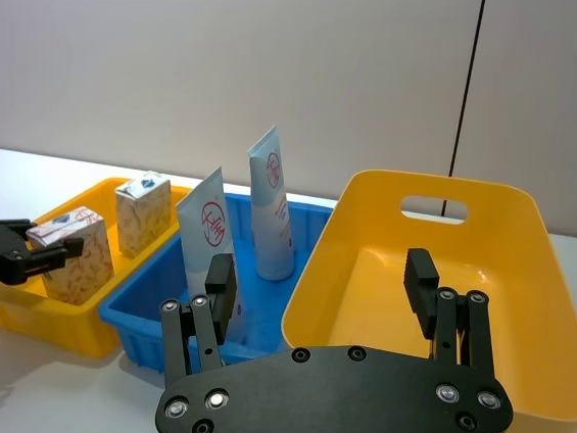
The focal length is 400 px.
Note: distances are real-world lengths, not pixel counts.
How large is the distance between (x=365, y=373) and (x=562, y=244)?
571mm

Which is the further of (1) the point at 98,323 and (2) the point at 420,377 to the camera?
(1) the point at 98,323

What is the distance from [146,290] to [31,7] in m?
0.565

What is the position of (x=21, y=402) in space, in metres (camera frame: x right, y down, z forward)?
(-0.236, 0.165, 0.362)

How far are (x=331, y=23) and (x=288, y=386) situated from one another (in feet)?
1.741

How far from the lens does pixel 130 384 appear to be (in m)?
0.377

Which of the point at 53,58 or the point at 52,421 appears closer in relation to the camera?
the point at 52,421

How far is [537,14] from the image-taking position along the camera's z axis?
46.6 centimetres

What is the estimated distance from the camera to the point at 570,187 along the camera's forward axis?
1.811ft

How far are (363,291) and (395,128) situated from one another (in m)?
0.258

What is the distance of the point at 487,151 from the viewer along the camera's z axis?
0.561 meters

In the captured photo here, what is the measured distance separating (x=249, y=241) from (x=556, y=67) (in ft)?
1.468

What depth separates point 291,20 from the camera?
55.3 centimetres

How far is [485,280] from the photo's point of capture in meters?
0.456

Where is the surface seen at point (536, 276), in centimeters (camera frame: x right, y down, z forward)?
(22.2, 5.3, 34.7)

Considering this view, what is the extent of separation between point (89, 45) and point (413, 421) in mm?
745

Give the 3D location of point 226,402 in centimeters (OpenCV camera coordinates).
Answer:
(-1.7, 5.1, 11.0)

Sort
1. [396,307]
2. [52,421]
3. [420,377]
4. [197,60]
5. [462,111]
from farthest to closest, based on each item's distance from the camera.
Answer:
[197,60] > [462,111] > [396,307] > [52,421] > [420,377]

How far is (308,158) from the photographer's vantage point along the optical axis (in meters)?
0.648

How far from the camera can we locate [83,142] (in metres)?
0.770

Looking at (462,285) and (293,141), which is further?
(293,141)

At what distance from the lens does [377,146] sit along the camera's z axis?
1.986ft

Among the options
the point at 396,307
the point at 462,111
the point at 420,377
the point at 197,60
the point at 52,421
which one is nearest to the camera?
the point at 420,377
